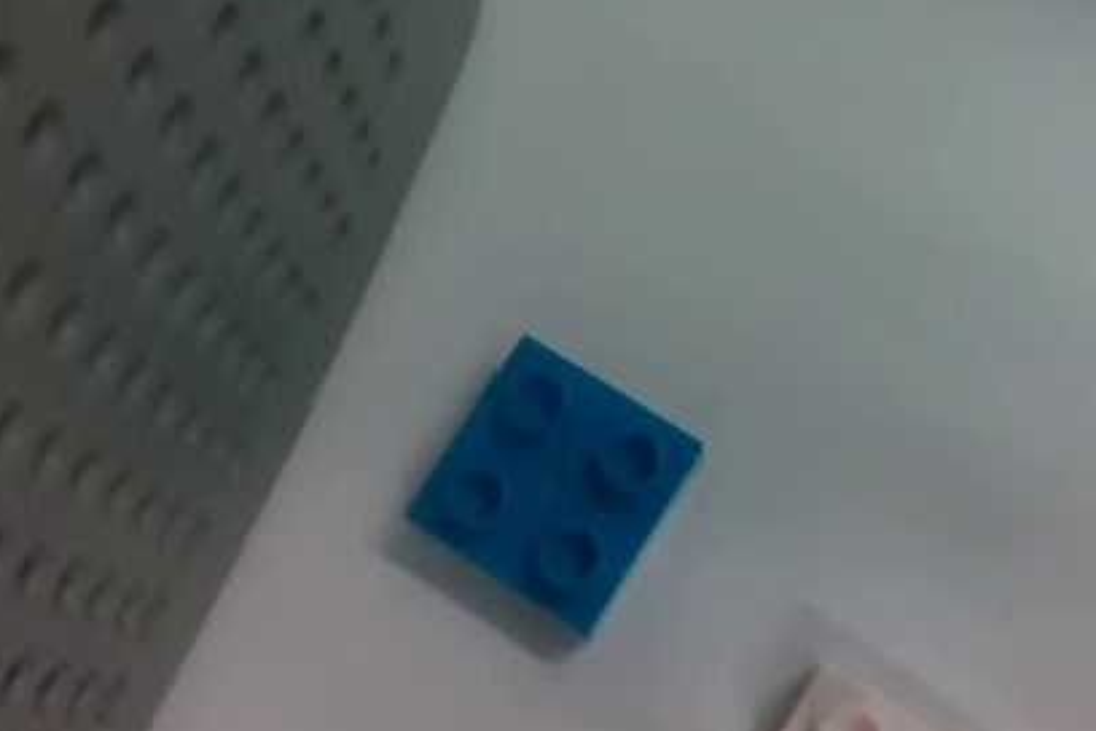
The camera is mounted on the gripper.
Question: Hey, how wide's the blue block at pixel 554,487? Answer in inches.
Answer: 1.2 inches

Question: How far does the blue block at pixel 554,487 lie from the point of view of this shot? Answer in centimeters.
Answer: 23.0 centimeters

